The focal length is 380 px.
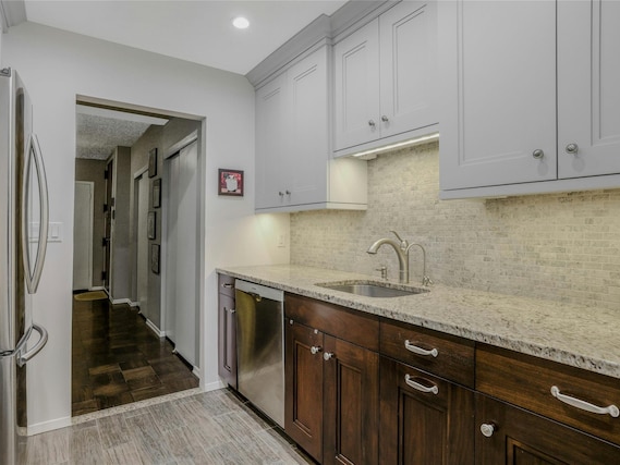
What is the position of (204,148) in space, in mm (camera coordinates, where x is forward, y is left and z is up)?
(2920, 820, 650)

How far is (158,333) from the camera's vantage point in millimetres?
4207

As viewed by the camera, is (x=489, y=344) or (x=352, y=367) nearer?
(x=489, y=344)

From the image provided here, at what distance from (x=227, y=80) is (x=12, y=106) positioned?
1.94m

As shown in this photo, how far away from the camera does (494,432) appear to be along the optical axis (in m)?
1.10

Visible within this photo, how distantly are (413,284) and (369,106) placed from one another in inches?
39.4

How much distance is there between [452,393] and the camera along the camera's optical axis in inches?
47.9

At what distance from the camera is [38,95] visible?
7.52 ft

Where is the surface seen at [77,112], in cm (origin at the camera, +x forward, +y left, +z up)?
(414, 256, 132)

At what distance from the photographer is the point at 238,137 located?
10.0 ft

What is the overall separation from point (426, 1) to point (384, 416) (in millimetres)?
1816

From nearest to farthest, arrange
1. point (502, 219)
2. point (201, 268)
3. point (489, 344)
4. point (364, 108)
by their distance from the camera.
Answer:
point (489, 344), point (502, 219), point (364, 108), point (201, 268)

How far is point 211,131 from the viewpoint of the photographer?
9.61 ft

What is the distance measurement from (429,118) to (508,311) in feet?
2.97

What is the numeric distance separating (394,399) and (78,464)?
1.72 m

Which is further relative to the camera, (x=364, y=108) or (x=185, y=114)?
(x=185, y=114)

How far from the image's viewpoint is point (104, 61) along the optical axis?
8.25ft

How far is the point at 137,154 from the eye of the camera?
556cm

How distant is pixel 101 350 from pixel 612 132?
412 centimetres

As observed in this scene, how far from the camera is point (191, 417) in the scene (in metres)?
2.44

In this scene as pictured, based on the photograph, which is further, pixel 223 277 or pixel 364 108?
pixel 223 277

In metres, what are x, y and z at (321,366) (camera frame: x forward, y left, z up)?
(1.81, -0.06, -0.64)

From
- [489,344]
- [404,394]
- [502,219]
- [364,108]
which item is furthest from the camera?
[364,108]
